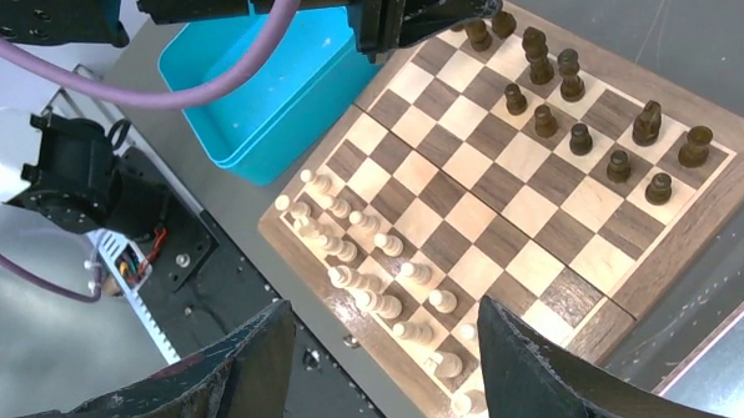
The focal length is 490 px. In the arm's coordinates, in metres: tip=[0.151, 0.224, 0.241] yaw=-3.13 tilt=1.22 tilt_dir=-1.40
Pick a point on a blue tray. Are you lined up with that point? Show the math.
Blue tray: at (326, 76)
Going straight down, the gripper lands at: (516, 362)
Gap right in the picture ≈ -0.136 m
Gap up in the picture ≈ 0.242 m
Picture right, in the arm's axes = (cos(yaw), sin(yaw)) = (cos(-3.13), sin(-3.13)) = (-1.000, -0.012)
Picture up, in the arm's axes = (-sin(yaw), cos(yaw)) = (0.012, -1.000)
Move = gap right × picture right + gap up × picture up = -0.136 × (-1.000, -0.012) + 0.242 × (0.012, -1.000) = (0.139, -0.240) m
Goal = tip + move = (0.151, 0.224) + (0.139, -0.240) = (0.290, -0.016) m
Distance to move = √(0.139² + (-0.240)²) = 0.277 m
Lined up (within 0.02 m)? 0.277 ≥ 0.02, so no
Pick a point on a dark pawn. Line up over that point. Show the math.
Dark pawn: at (647, 122)
Going straight down, the gripper lands at: (516, 362)
Gap right in the picture ≈ 0.101 m
Gap up in the picture ≈ 0.137 m
Picture right, in the arm's axes = (cos(yaw), sin(yaw)) = (cos(-3.13), sin(-3.13)) = (-1.000, -0.012)
Picture up, in the arm's axes = (-sin(yaw), cos(yaw)) = (0.012, -1.000)
Move = gap right × picture right + gap up × picture up = 0.101 × (-1.000, -0.012) + 0.137 × (0.012, -1.000) = (-0.099, -0.138) m
Goal = tip + move = (0.151, 0.224) + (-0.099, -0.138) = (0.052, 0.086) m
Distance to move = √((-0.099)² + (-0.138)²) = 0.170 m
Lined up already (within 0.02 m)? 0.170 ≥ 0.02, so no
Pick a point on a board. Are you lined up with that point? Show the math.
Board: at (517, 220)
Going straight down, the gripper lands at: (516, 362)
Gap right in the picture ≈ 0.012 m
Gap up in the picture ≈ 0.098 m
Picture right, in the arm's axes = (cos(yaw), sin(yaw)) = (cos(-3.13), sin(-3.13)) = (-1.000, -0.012)
Picture up, in the arm's axes = (-sin(yaw), cos(yaw)) = (0.012, -1.000)
Move = gap right × picture right + gap up × picture up = 0.012 × (-1.000, -0.012) + 0.098 × (0.012, -1.000) = (-0.011, -0.098) m
Goal = tip + move = (0.151, 0.224) + (-0.011, -0.098) = (0.140, 0.126) m
Distance to move = √((-0.011)² + (-0.098)²) = 0.099 m
Lined up (within 0.02 m)? 0.099 ≥ 0.02, so no
